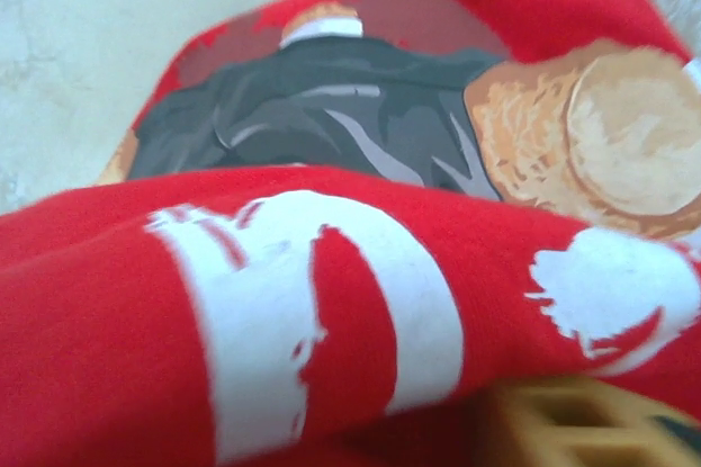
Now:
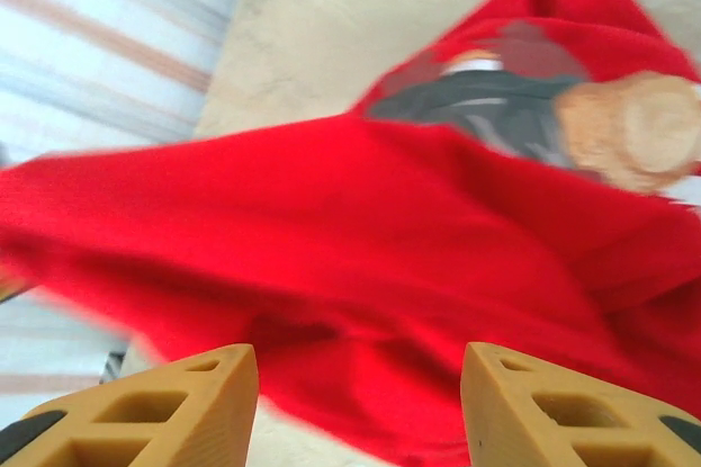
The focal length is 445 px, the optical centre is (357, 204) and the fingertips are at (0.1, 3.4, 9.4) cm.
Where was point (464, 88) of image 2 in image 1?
[315, 68]
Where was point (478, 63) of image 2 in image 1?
[334, 26]
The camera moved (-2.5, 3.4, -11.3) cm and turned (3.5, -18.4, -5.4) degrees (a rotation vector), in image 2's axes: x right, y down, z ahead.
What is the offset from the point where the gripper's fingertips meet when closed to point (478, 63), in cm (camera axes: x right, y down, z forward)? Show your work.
Same point in image 1: (334, 26)
Lens distortion: small, but there's too little parallax to triangulate reliably
Depth by eye ≈ 27.9 cm
Right of the camera = (x - centre x) * depth / focal length = (478 - 357) * 27.9 / 445 = 7.6 cm
Down from the camera = (y - centre y) * depth / focal length = (63 - 204) * 27.9 / 445 = -8.8 cm
Offset = (right, down, depth) - fingertips = (7.6, -8.8, 27.9) - (0.1, 3.4, 9.4) = (7.5, -12.2, 18.5) cm
Between the fingers? no
